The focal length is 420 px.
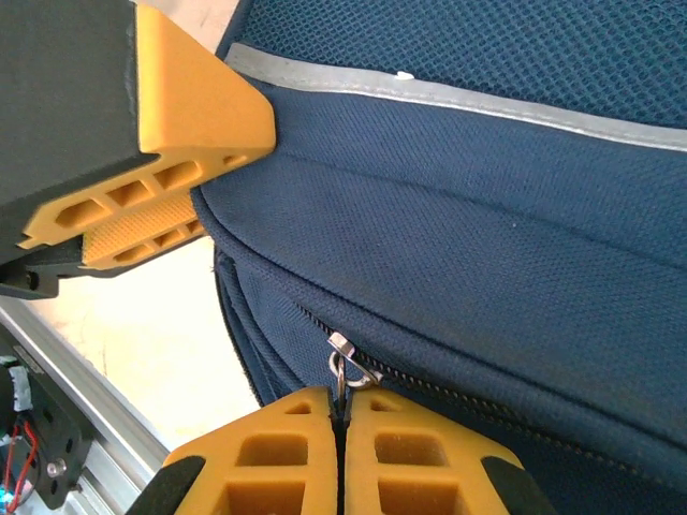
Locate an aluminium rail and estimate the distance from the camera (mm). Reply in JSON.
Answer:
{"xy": [113, 433], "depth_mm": 295}

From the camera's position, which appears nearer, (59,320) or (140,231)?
(140,231)

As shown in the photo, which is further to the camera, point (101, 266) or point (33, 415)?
point (33, 415)

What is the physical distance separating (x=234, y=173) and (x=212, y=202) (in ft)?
0.036

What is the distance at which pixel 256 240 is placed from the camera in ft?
0.357

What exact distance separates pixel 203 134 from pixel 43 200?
35mm

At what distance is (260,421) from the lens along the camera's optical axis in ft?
0.245

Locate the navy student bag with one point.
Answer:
(483, 247)

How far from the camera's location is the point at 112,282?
1.018ft

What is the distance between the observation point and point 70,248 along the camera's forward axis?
0.394 feet

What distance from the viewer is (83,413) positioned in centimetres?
31.3

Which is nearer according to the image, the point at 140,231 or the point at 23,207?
the point at 23,207

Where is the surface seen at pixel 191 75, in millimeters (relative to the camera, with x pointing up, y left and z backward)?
(41, 34, -96)

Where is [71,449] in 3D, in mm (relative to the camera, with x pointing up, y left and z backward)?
(-142, 197, -305)

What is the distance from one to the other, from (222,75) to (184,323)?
0.203 meters

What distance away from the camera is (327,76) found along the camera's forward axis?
0.122 metres

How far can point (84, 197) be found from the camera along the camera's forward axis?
8.9 cm

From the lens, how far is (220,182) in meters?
0.120

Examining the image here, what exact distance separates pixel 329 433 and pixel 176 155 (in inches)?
2.60
